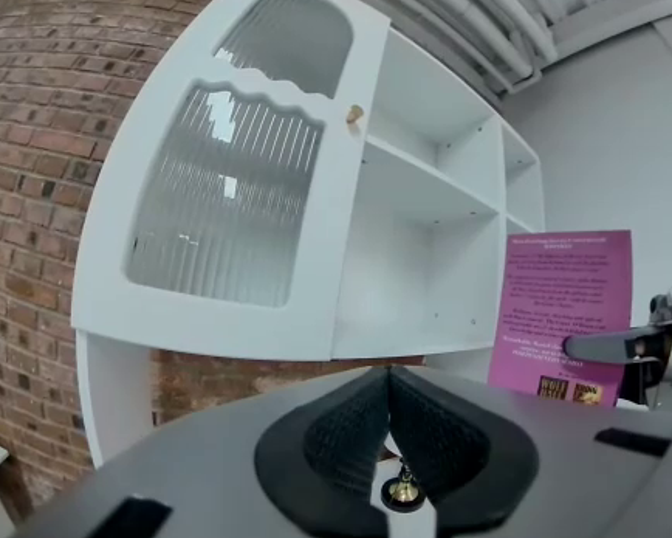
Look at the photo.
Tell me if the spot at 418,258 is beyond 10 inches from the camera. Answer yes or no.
yes
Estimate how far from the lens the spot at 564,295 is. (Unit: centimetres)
about 18.5 centimetres
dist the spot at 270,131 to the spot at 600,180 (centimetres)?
about 122.8 centimetres
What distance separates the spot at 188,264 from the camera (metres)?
about 0.246 metres
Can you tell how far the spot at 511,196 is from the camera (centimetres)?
about 67.9 centimetres
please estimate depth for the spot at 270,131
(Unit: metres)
about 0.273 metres
